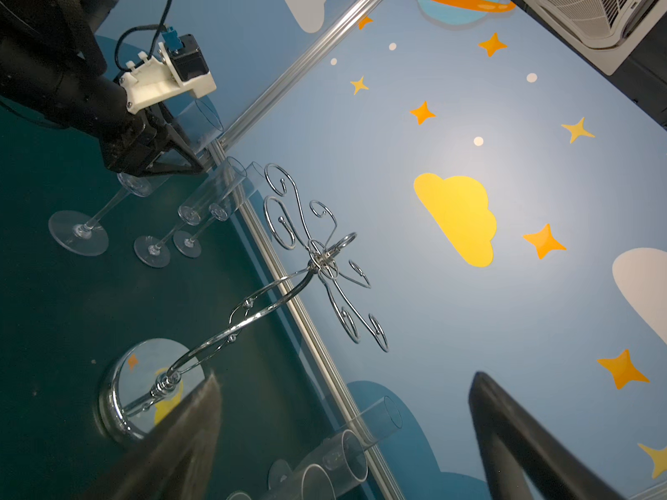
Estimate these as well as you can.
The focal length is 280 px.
How far off is point <287, 38> from whoever took this picture? Tell me briefly.
Looks like 75.3 cm.
If I'm looking through this camera, how far away is point <57, 480>? Answer in a sentence.
I'd estimate 31.1 cm.
how far between point <74, 335> and point <352, 231>
Answer in a sentence.
It's about 56.3 cm.
Say the depth of point <290, 94>. Answer in a sentence.
It's 86.7 cm away.
Please report the distance between the lens and point <74, 335>. Tell me briefly.
Looks like 38.6 cm.
how far apart point <101, 266> and point <3, 433>
Answer in a sentence.
My estimate is 22.6 cm.
I'm checking: point <3, 433> further than 50 cm from the camera? Reply YES or NO.
NO.
